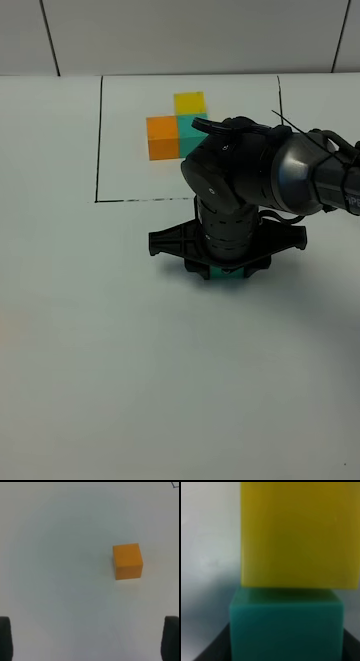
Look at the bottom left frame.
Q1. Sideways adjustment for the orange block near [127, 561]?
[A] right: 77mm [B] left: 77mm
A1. A

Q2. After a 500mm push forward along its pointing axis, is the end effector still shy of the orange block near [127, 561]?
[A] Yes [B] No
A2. B

